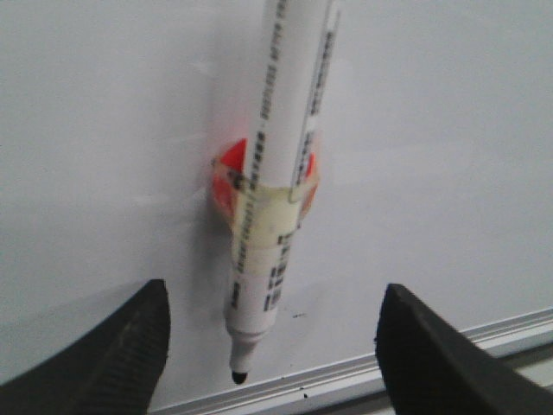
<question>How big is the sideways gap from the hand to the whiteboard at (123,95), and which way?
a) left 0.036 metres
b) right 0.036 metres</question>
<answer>a</answer>
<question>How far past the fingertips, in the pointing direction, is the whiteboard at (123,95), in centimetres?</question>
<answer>0.6 centimetres</answer>
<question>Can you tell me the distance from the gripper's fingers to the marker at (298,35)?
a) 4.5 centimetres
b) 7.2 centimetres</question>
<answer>b</answer>
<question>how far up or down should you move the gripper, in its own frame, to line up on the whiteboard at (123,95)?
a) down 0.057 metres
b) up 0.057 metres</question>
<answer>b</answer>
